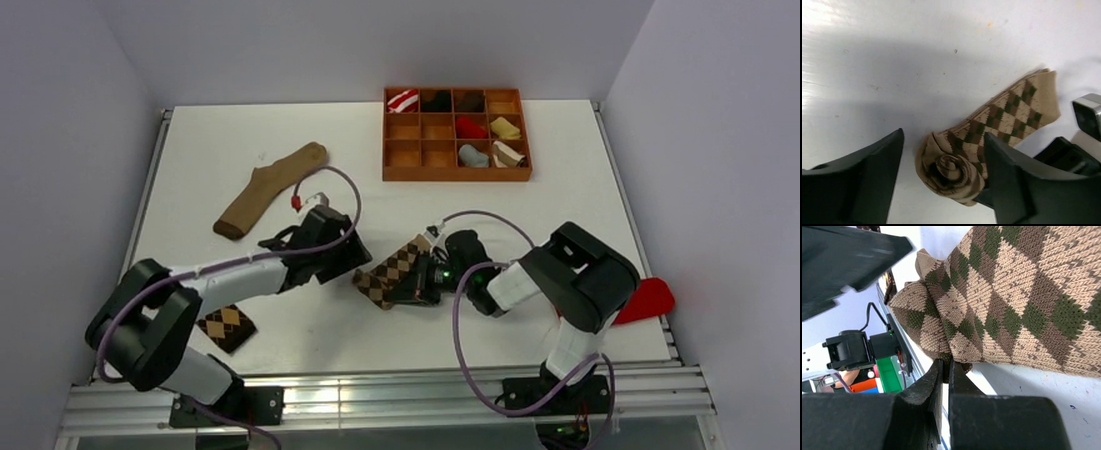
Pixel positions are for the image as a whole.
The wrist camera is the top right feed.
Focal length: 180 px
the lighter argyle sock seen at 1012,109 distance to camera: 21.6cm
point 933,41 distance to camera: 15.4cm
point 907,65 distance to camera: 15.1cm
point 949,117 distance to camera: 18.8cm
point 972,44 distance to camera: 17.3cm
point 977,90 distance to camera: 19.3cm
